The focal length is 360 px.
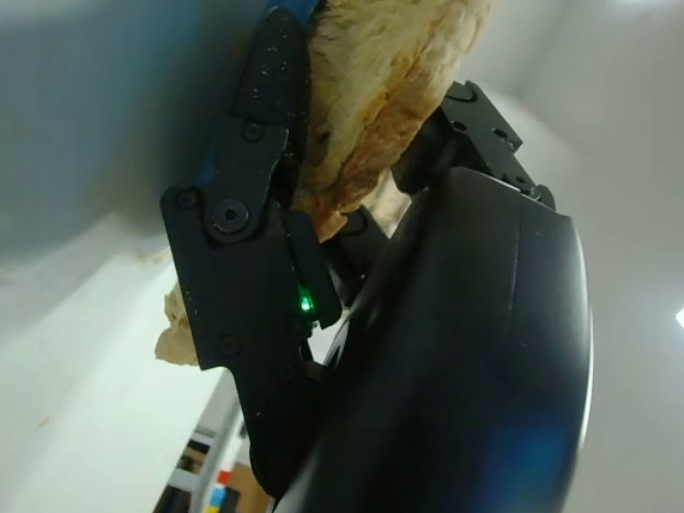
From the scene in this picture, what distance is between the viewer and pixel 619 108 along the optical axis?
2.468 metres

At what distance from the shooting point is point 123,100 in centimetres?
9.5

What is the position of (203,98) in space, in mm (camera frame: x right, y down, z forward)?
(-53, -60, 135)

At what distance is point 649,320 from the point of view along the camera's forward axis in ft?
7.390

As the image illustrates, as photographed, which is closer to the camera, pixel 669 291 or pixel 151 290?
pixel 151 290

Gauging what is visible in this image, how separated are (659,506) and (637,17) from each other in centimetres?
315.5

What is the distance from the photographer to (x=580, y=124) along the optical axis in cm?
271.0

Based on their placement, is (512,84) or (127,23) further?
(512,84)

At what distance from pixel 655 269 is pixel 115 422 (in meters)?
2.899

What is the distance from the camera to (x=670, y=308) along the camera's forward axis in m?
2.156

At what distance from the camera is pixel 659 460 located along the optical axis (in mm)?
2208

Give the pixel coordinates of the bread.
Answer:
[381, 74]

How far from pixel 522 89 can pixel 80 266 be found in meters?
3.816

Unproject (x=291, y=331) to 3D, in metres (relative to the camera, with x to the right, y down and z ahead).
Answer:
(-0.010, 0.016, 0.075)

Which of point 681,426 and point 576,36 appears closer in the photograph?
point 681,426

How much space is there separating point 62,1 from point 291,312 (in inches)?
2.96

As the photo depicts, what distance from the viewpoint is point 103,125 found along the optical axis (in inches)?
3.62

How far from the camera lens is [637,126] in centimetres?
236.1
